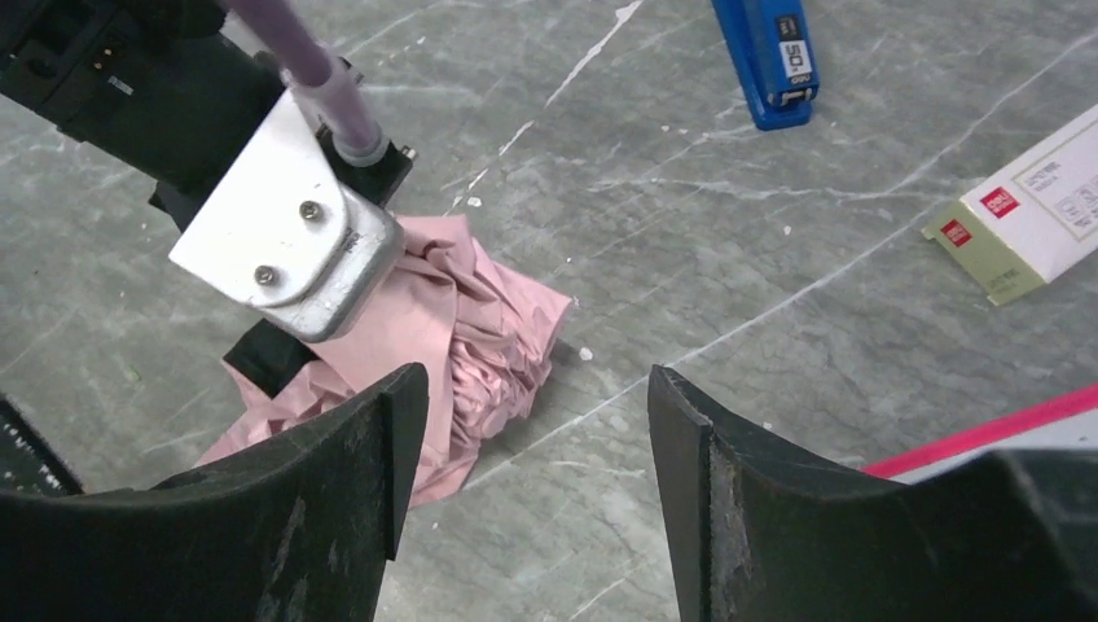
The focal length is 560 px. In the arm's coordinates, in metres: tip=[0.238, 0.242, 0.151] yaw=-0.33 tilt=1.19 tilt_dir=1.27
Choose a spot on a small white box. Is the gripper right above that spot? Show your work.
Small white box: pixel (1015, 232)
Where the gripper would land: (572, 435)
Offset right in the image ~ 0.214 m
Offset up in the image ~ 0.088 m
Image right, in the arm's axes = (cos(yaw), sin(yaw)) = (cos(-0.33), sin(-0.33)) = (0.946, -0.324)
Image up, in the arm's axes = (-sin(yaw), cos(yaw)) = (0.324, 0.946)
Move = offset right * image right + offset up * image up = 0.214 * (0.946, -0.324) + 0.088 * (0.324, 0.946) = (0.231, 0.014) m
New position = tip + move = (0.238, 0.242) + (0.231, 0.014) = (0.469, 0.256) m
Length of the move = sqrt(0.231**2 + 0.014**2) = 0.231 m
Lined up (within 0.02 m)? 0.231 >= 0.02, so no
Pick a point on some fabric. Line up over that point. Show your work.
Fabric: pixel (459, 316)
Where the gripper would land: (572, 435)
Offset right in the image ~ -0.043 m
Offset up in the image ~ 0.043 m
Image right, in the arm's axes = (cos(yaw), sin(yaw)) = (cos(-0.33), sin(-0.33)) = (0.946, -0.324)
Image up, in the arm's axes = (-sin(yaw), cos(yaw)) = (0.324, 0.946)
Move = offset right * image right + offset up * image up = -0.043 * (0.946, -0.324) + 0.043 * (0.324, 0.946) = (-0.027, 0.055) m
New position = tip + move = (0.238, 0.242) + (-0.027, 0.055) = (0.211, 0.297) m
Length of the move = sqrt((-0.027)**2 + 0.055**2) = 0.061 m
Lined up before the move (within 0.02 m)? 0.061 >= 0.02, so no
